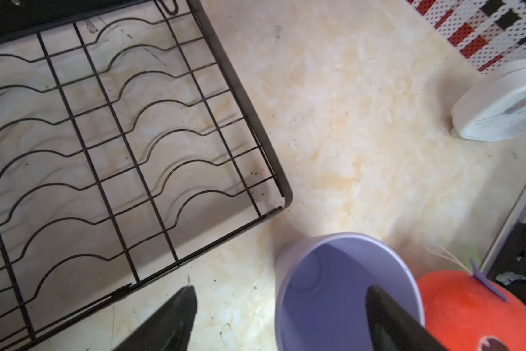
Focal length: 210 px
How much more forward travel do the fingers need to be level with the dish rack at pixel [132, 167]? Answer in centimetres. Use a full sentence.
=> The forward offset of the dish rack at pixel [132, 167] from the gripper's fingertips along the tool axis is 14 cm.
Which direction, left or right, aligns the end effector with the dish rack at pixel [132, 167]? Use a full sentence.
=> The dish rack at pixel [132, 167] lies to the gripper's left.
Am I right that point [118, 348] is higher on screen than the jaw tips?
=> No.
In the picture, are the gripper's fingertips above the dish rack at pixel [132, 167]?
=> No.
